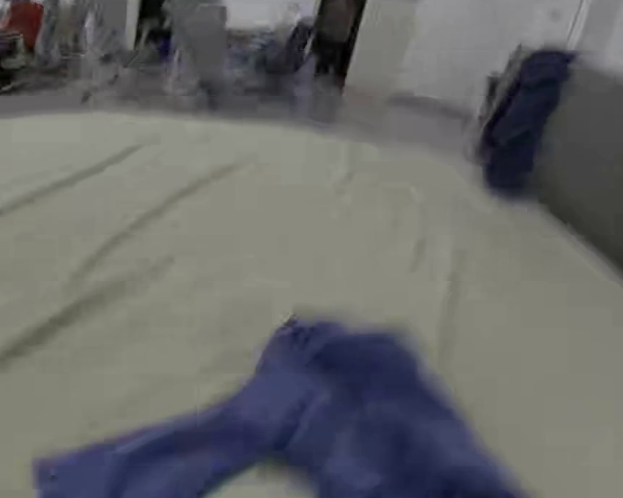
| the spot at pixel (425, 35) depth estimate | 674.6 cm |
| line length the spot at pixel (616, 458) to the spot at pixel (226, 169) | 84.5 cm |
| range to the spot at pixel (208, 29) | 257.6 cm |
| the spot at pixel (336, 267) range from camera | 59.6 cm |
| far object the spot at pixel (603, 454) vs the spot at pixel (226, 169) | the spot at pixel (226, 169) |
